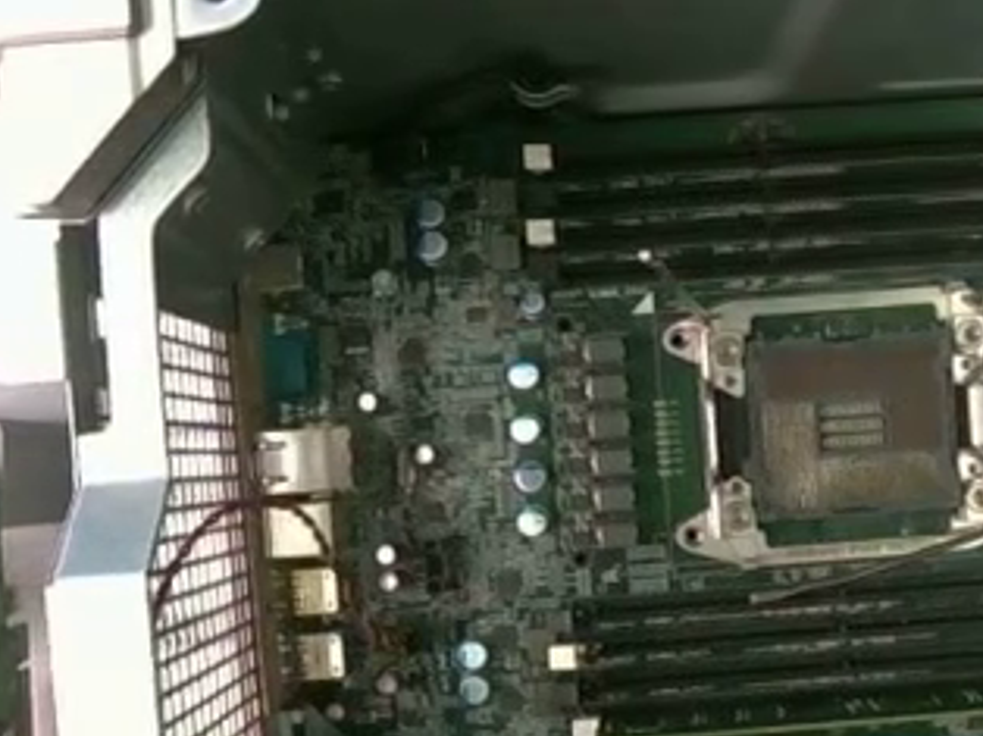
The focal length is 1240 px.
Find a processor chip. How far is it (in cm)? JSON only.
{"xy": [856, 424], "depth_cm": 34.9}
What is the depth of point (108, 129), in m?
0.202
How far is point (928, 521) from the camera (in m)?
0.351
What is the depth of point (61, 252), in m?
0.215
